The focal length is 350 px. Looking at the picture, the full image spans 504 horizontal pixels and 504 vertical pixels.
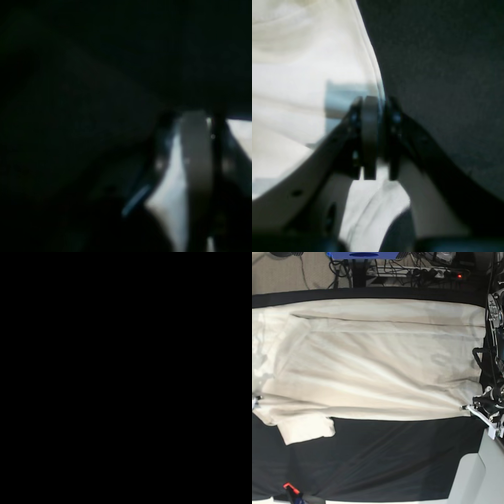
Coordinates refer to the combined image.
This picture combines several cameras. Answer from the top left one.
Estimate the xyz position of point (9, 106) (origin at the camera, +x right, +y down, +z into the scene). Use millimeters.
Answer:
(-50, -8, 166)

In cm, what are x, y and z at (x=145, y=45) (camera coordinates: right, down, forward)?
(1.0, -3.6, 16.3)

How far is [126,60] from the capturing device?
163 mm

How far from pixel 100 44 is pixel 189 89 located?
0.045 meters

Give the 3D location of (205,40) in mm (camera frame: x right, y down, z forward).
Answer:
(36, -39, 159)

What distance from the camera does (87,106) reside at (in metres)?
0.161

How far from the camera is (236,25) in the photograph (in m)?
0.158

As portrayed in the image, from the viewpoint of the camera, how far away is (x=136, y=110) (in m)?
0.158

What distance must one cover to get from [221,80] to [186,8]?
0.037 meters

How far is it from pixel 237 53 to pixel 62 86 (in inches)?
3.14

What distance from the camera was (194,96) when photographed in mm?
156

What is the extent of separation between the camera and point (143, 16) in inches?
6.48

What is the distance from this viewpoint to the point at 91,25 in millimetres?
166

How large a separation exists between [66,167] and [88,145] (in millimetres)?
13

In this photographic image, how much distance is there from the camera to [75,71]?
16.4 cm

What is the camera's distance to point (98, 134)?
0.159 meters

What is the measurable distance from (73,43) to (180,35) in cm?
4.8
